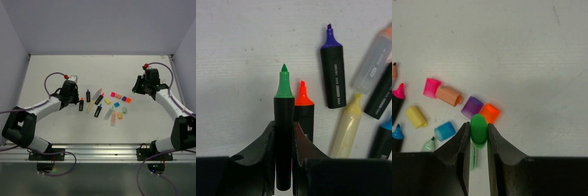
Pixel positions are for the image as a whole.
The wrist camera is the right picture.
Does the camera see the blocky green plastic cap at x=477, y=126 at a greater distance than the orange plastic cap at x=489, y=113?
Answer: no
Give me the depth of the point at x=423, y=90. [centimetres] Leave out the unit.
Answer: 28.7
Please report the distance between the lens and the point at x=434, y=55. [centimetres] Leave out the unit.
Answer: 27.3
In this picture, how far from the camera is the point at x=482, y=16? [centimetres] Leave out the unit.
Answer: 24.6
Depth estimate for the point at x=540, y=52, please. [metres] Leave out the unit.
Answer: 0.232
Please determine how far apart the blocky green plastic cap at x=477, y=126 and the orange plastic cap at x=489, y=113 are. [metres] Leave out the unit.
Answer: 0.116
